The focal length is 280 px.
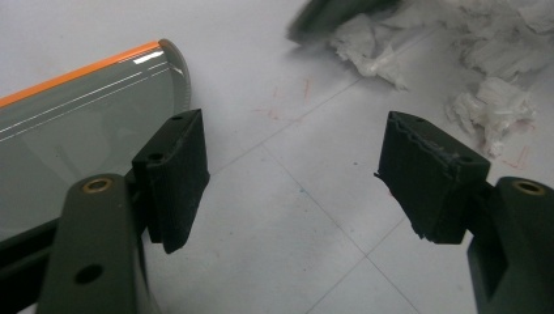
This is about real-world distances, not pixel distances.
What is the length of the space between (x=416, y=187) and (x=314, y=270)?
0.079 metres

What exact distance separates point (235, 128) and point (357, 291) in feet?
0.403

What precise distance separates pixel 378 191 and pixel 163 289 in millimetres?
130

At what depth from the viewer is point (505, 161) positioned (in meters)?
0.182

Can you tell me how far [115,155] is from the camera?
0.596ft

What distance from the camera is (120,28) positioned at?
0.254m

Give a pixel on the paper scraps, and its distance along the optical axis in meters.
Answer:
(497,104), 0.201 meters

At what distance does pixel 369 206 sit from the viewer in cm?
16.6

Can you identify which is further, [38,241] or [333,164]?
[333,164]

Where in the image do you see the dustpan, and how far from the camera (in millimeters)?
[79,111], 200 millimeters

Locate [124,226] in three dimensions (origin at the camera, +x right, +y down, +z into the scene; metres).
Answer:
(-0.034, 0.015, 0.062)

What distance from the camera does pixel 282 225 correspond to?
0.525 ft

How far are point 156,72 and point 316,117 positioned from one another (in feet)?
0.424

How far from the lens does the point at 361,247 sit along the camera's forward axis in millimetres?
154

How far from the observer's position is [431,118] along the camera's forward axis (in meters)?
0.202

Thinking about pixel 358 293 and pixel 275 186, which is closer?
pixel 358 293

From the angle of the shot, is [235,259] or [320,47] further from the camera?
[320,47]

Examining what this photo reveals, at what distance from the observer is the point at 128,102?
0.205m

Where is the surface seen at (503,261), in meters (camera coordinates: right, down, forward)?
(0.050, 0.023, 0.062)
